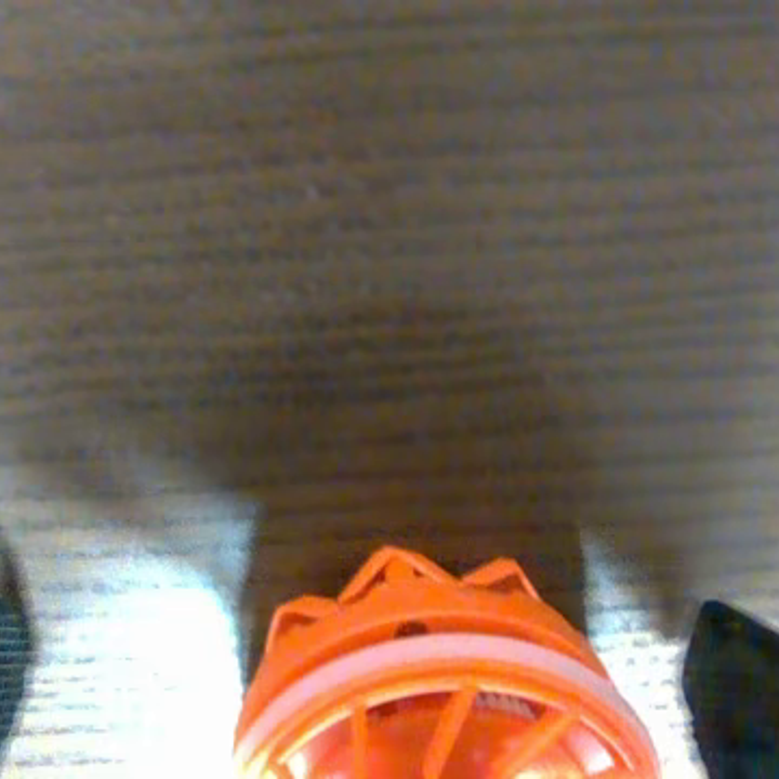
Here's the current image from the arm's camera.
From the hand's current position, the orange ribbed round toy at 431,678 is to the right.
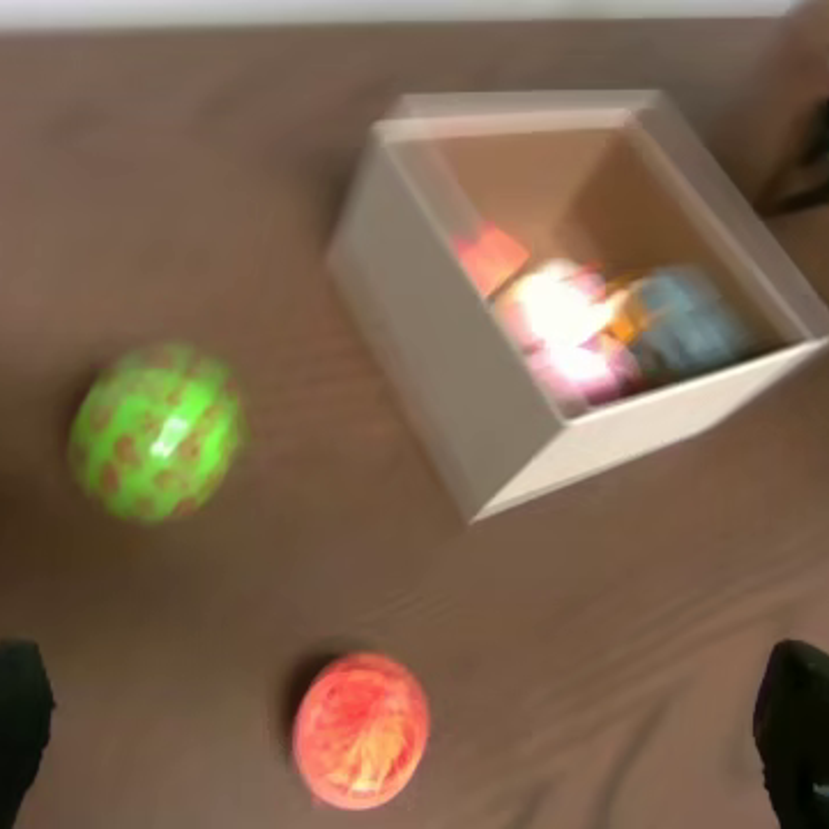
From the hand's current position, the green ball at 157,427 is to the left.
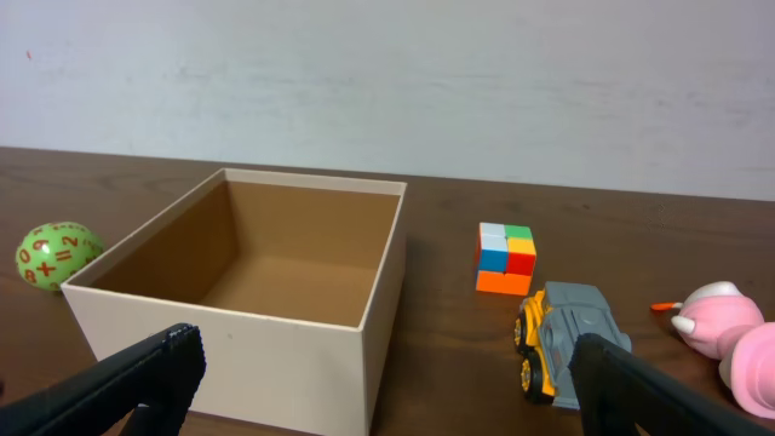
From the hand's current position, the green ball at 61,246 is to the left.
